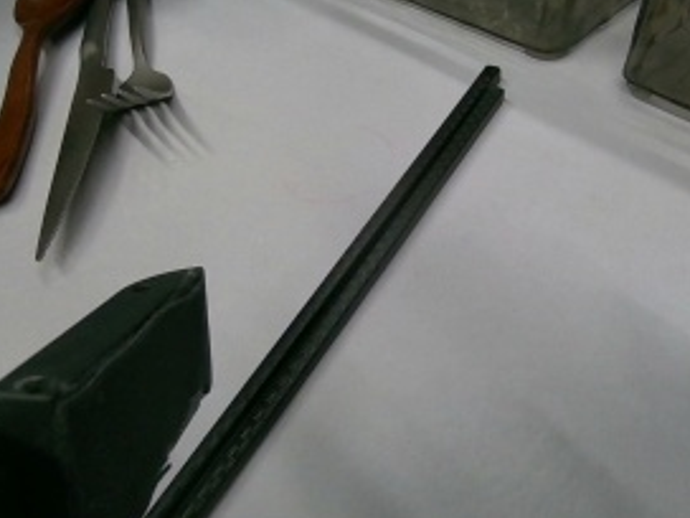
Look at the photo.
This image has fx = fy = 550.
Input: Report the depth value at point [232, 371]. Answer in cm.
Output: 14.6 cm
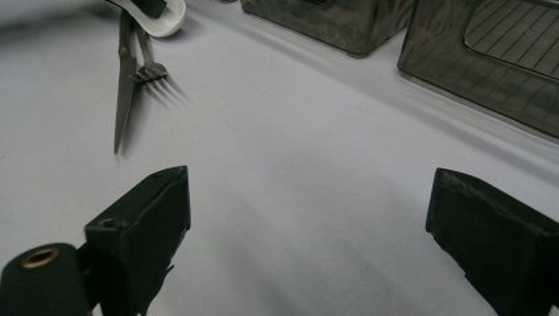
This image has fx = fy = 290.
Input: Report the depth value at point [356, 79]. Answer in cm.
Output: 20.5 cm
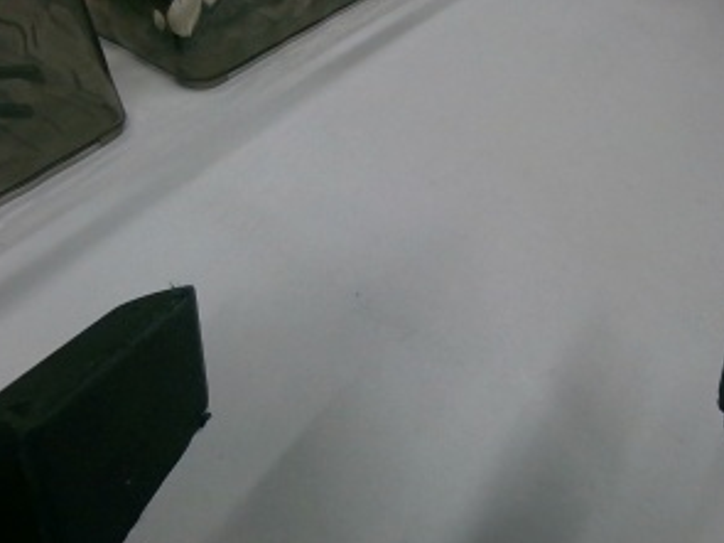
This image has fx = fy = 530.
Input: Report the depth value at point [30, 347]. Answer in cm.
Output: 13.5 cm
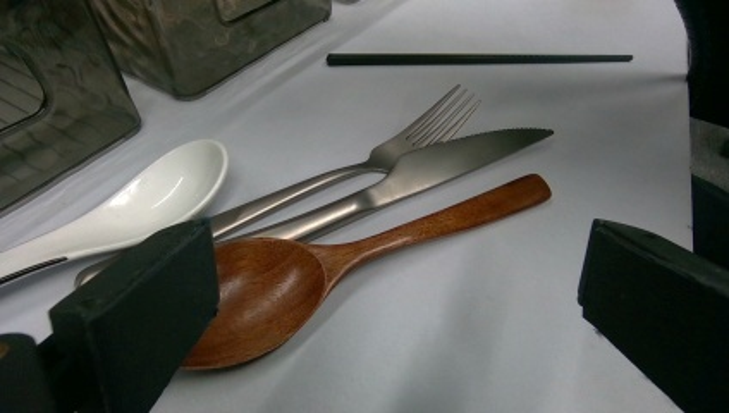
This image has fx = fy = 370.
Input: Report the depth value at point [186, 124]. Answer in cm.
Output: 19.9 cm
